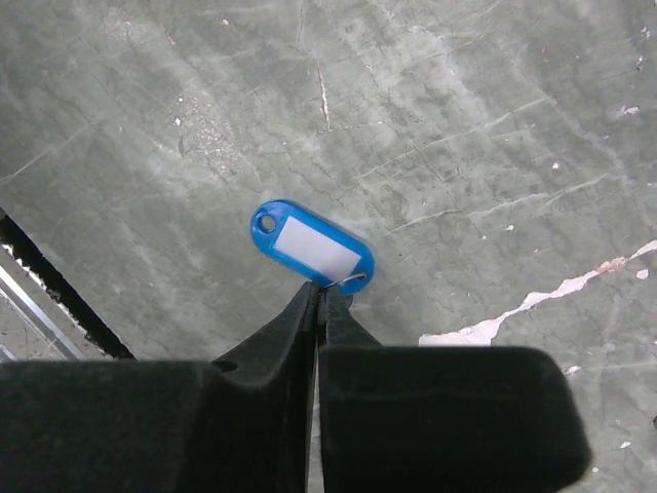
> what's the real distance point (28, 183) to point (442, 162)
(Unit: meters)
0.153
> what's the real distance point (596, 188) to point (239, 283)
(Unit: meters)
0.133
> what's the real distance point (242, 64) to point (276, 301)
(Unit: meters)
0.087
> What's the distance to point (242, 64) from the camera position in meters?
0.130
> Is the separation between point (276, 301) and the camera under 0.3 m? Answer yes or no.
Yes.
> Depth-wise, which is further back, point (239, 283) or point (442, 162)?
point (239, 283)
